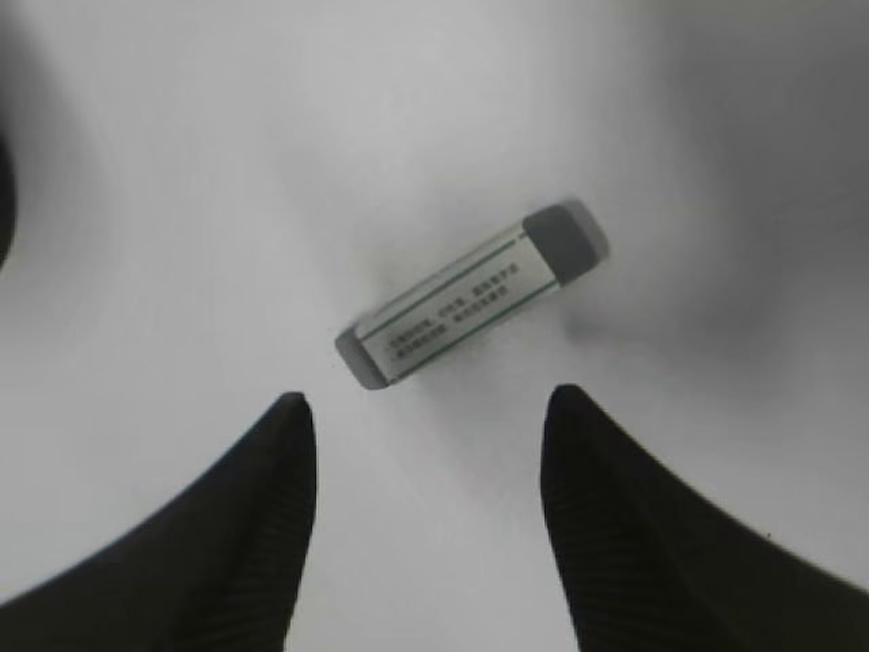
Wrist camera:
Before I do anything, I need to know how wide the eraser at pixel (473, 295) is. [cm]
1.6 centimetres
